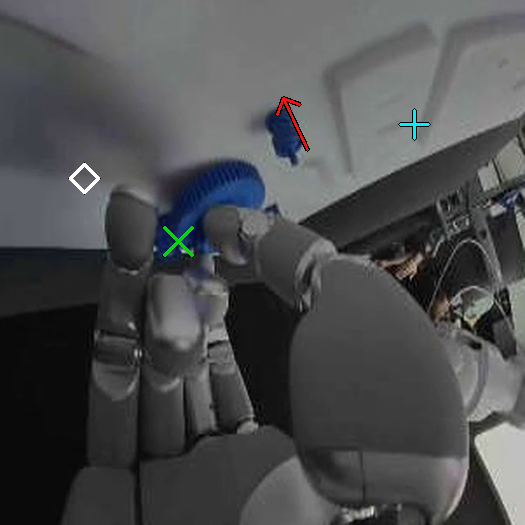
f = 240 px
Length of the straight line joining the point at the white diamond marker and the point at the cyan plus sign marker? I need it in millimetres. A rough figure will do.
195 millimetres.
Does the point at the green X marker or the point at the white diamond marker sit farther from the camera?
The point at the green X marker.
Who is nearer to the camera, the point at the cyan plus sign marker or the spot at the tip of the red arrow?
The spot at the tip of the red arrow.
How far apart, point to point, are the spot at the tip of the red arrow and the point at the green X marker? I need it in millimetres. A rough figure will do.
86 millimetres.
